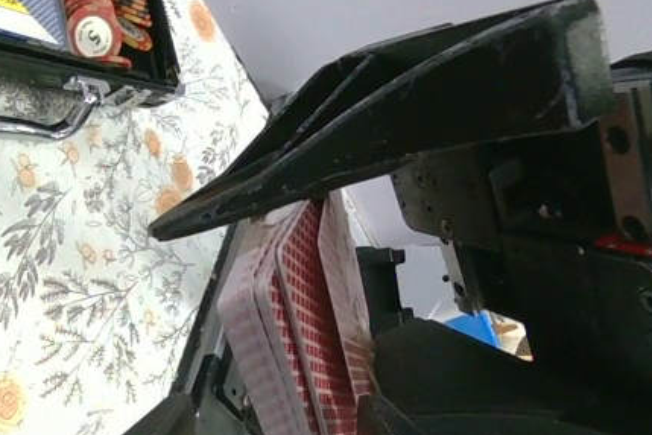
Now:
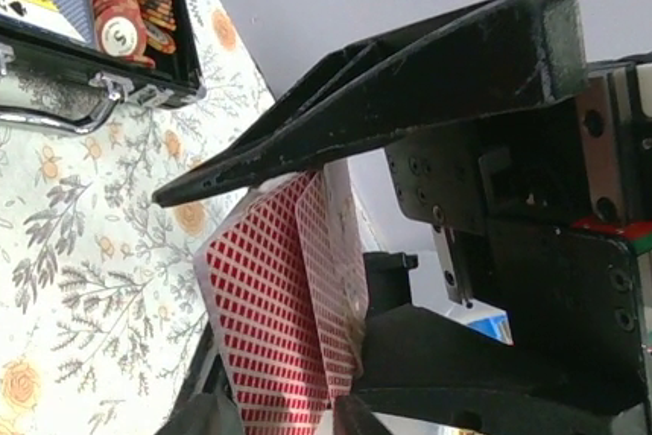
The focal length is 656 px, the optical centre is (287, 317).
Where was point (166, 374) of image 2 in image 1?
[153, 380]
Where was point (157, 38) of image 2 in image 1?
[132, 35]
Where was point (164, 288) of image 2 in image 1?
[149, 292]
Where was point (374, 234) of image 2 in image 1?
[362, 226]
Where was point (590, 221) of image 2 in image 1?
moved
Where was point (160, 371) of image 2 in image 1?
[147, 377]
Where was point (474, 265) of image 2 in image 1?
moved
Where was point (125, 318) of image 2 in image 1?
[110, 326]
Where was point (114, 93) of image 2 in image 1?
[90, 96]
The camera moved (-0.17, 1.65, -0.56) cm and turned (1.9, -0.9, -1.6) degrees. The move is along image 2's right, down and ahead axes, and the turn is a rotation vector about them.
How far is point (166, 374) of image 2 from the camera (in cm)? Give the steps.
Match in image 1: (153, 380)
Lens distortion: small
Corrected for the turn = (153, 380) rotated by (-1.9, 0.9, 1.6) degrees = (161, 398)
Shift in y = 398 - 374 = 24 px
Pixels from centre = 398 - 317 = 81 px
Depth = (focal length × move down - pixels from centre × move ahead) / shift = (656 × 1.65 - 81 × (-0.56)) / 24 = (1082.4 - (-45.36)) / 24 = 1127.76 / 24 = 47.0 cm
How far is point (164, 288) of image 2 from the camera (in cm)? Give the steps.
Match in image 1: (149, 292)
Lens distortion: small
Corrected for the turn = (149, 292) rotated by (-1.9, 0.9, 1.6) degrees = (160, 310)
Shift in y = 310 - 288 = 22 px
Pixels from centre = 310 - 317 = -7 px
Depth = (focal length × move down - pixels from centre × move ahead) / shift = (656 × 1.65 - (-7) × (-0.56)) / 22 = (1082.4 - 3.92) / 22 = 1078.48 / 22 = 49.0 cm
